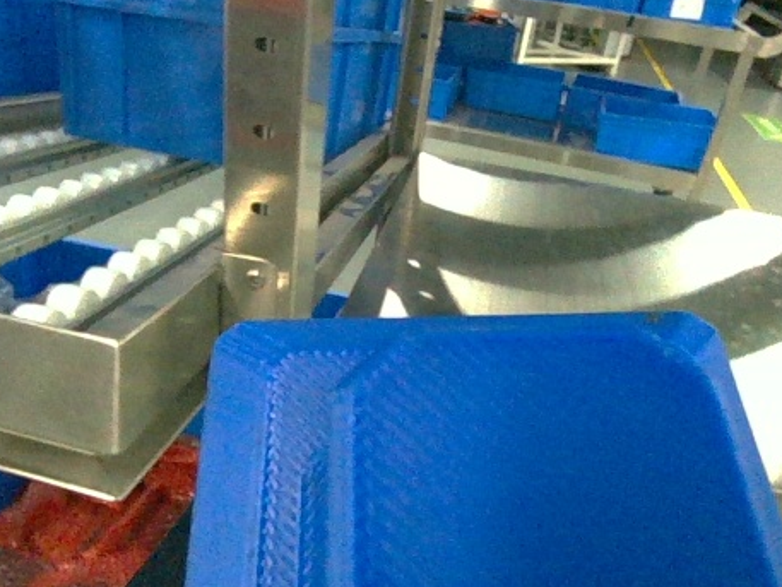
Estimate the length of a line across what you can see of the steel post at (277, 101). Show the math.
True size ≈ 6.0 cm
Endpoints: (225, 100), (326, 102)
Apparent size = √((326 − 225)² + (102 − 100)²) = 101 px
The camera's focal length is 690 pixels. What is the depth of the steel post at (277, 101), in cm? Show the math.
Distance = focal length × true size / apparent size = 690 × 6.0 / 101 = 41.0 cm
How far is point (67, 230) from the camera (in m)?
0.65
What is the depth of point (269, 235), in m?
0.44
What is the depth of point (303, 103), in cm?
39.7
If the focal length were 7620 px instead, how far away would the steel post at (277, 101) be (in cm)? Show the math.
Distance = focal length × true size / apparent size = 7620 × 6.0 / 101 = 452.7 cm
